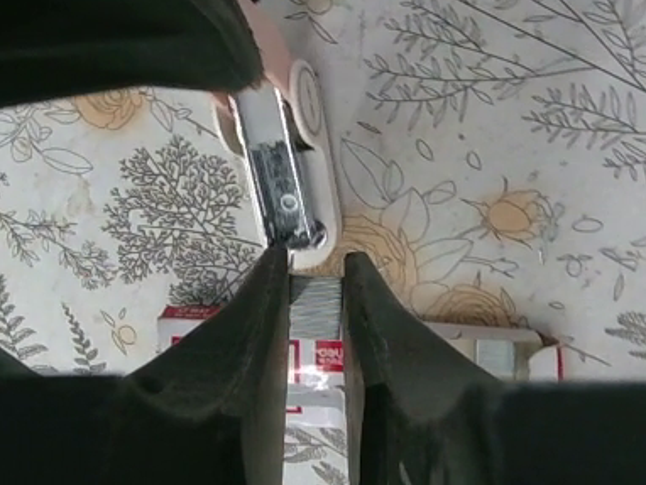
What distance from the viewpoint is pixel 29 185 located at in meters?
0.242

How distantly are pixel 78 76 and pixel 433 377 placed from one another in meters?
0.098

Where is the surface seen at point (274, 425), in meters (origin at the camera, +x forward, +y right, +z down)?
(0.095, -0.007, 0.025)

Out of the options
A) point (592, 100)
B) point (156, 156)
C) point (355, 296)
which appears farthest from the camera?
point (156, 156)

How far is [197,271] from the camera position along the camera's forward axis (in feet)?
0.777

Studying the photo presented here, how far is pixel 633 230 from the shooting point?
0.657ft

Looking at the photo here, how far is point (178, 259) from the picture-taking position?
23.7cm

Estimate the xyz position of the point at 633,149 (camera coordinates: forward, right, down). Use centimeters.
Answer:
(19.4, 9.2, -2.8)

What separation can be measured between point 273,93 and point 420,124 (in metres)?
0.048

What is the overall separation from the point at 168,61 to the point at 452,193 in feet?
0.345

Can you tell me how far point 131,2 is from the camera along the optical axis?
11.4 centimetres

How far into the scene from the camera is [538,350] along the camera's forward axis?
209 millimetres

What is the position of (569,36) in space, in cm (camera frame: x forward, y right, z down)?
(18.9, 7.2, -6.0)

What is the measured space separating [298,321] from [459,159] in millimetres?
73

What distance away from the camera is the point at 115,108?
22.7cm

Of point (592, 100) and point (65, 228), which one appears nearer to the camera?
point (592, 100)

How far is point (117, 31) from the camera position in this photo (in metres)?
0.121

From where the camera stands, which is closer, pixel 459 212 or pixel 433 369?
pixel 433 369

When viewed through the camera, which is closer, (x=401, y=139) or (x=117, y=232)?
(x=401, y=139)

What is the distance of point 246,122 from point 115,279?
0.086 metres

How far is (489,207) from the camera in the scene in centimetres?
20.8

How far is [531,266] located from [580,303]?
0.019 metres

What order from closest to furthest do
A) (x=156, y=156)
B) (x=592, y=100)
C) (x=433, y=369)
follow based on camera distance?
(x=433, y=369)
(x=592, y=100)
(x=156, y=156)
